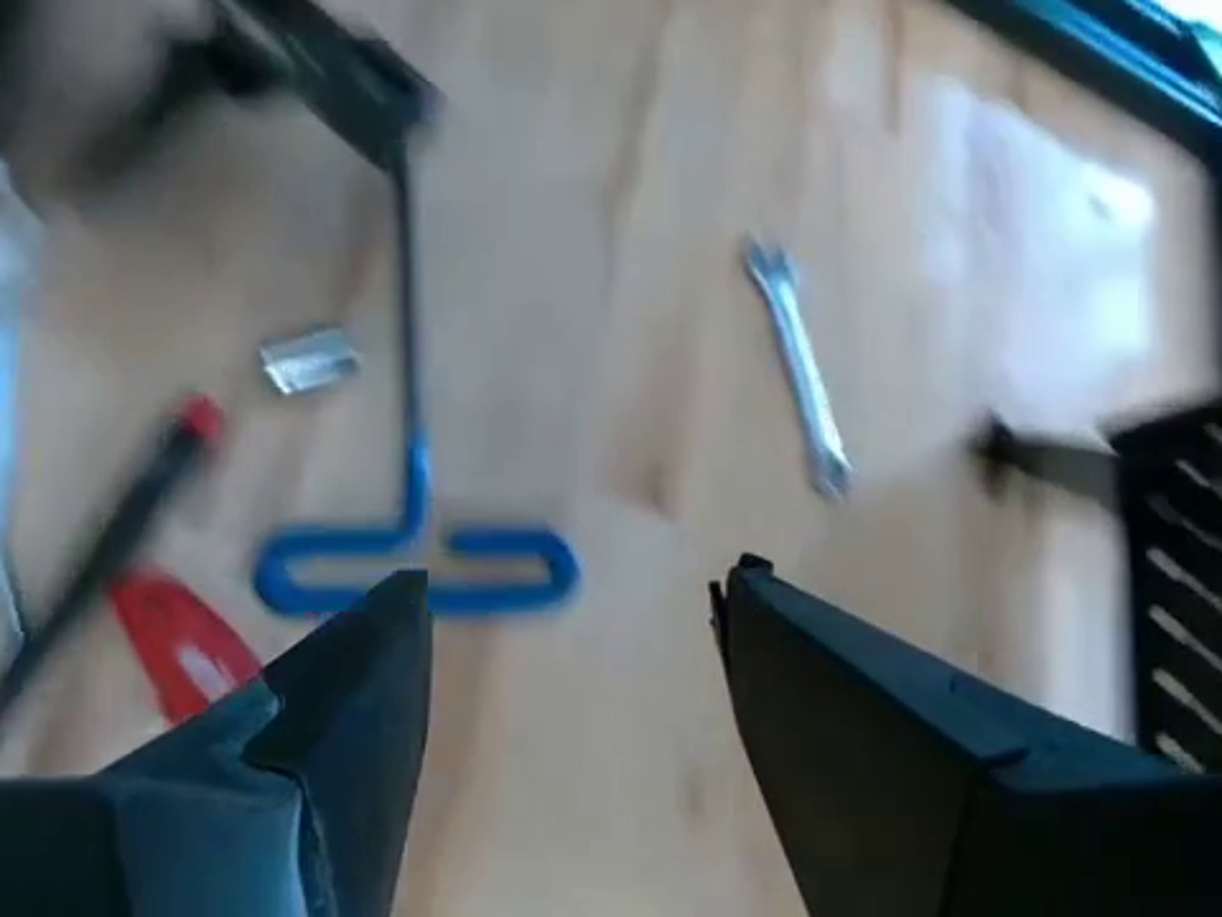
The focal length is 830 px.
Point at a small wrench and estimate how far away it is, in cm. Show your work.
Position in the image: (770, 263)
Edges: (762, 244), (842, 497)
Apparent span = sqrt((842 - 762)^2 + (497 - 244)^2) = 265 px
Actual span ≈ 11.1 cm
Depth = focal length * actual span / apparent span = 830 * 11.1 / 265 = 34.8 cm
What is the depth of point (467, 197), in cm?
30.5
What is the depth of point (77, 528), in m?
0.231
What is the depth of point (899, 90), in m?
0.411
